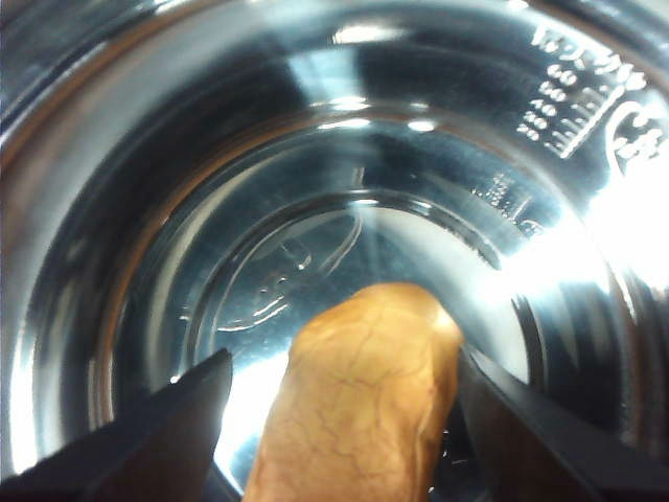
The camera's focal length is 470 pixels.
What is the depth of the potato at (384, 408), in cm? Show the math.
Real size ~ 4.2 cm
Endpoints: (284, 380), (444, 425)
Size in the image = sqrt((444 - 284)**2 + (425 - 380)**2) = 166 px
Depth = focal length * real size / size in the image = 470 * 4.2 / 166 = 11.9 cm
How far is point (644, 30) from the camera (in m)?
0.103
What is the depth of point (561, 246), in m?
0.159
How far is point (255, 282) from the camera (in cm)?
19.3
